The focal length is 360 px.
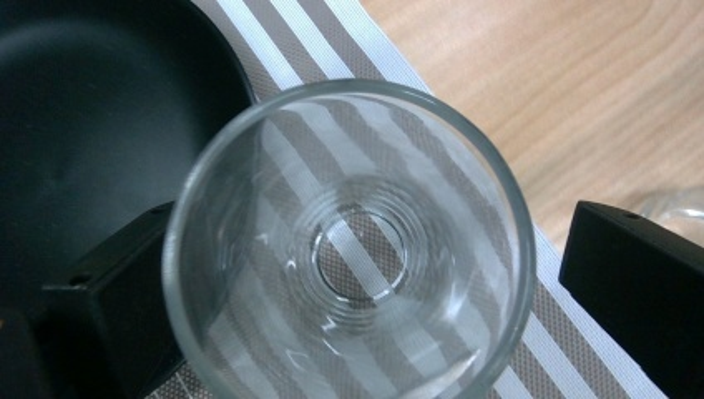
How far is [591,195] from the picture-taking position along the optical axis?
167 mm

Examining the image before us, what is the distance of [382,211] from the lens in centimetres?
16.6

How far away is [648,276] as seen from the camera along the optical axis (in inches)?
2.58

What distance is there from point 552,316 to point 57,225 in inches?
9.31

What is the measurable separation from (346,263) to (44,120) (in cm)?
16.8

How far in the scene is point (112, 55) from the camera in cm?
18.0

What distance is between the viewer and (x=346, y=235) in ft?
0.55

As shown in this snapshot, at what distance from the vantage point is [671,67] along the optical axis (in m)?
0.17

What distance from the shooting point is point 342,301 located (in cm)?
16.3

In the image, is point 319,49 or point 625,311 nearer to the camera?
point 625,311

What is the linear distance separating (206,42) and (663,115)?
0.714 feet

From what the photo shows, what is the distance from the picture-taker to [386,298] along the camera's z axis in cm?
16.3

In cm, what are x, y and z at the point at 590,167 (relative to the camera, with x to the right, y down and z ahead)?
(11.3, -1.6, 16.9)

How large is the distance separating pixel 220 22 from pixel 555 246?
0.20m

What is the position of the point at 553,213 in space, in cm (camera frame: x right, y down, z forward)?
(9.4, 0.6, 16.7)

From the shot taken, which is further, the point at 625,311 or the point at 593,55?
the point at 593,55

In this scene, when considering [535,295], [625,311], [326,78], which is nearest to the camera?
[625,311]
